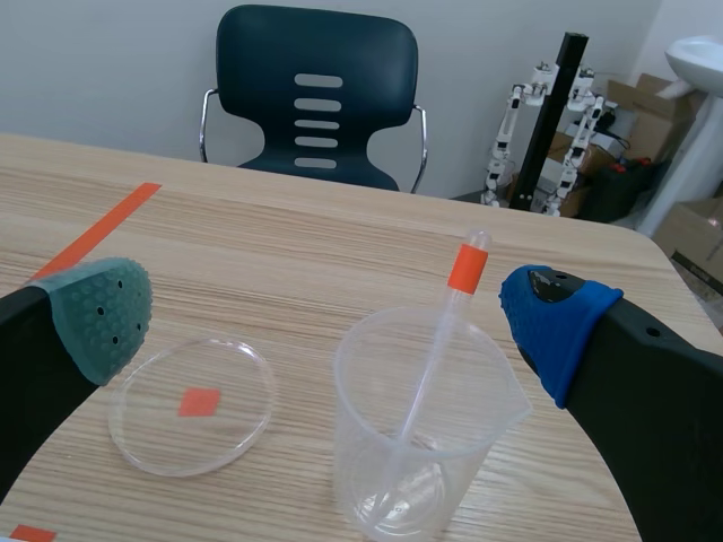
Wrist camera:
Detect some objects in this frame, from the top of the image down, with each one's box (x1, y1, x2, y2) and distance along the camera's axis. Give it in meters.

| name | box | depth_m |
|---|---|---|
| dark blue chair | [200, 6, 427, 193] | 1.036 |
| white pedestal sink | [637, 37, 723, 236] | 1.682 |
| cardboard box | [608, 73, 705, 164] | 1.763 |
| cardboard box | [548, 132, 615, 178] | 1.788 |
| cardboard box | [653, 198, 723, 329] | 1.571 |
| clear petri dish | [108, 339, 277, 477] | 0.261 |

